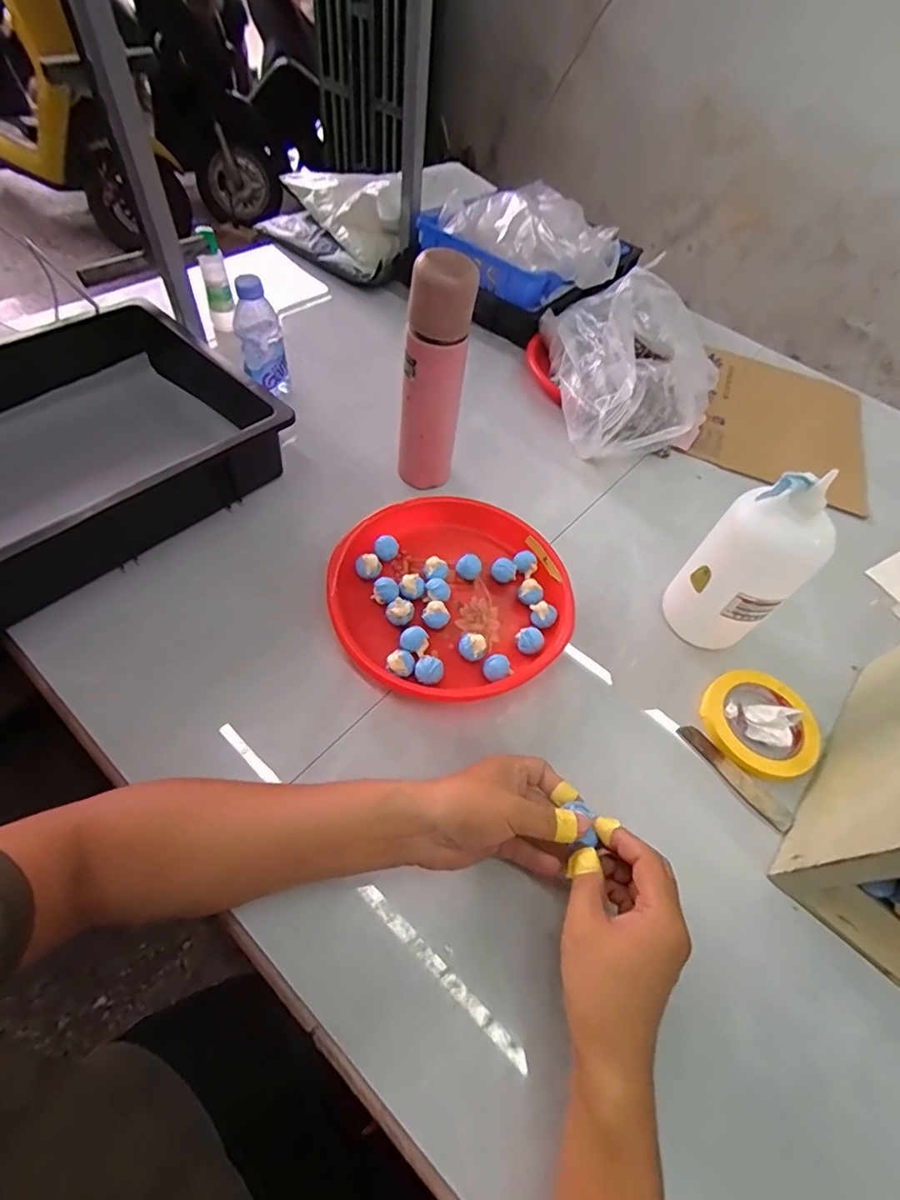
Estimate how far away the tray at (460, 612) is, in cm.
56.1
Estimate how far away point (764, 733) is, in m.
0.516
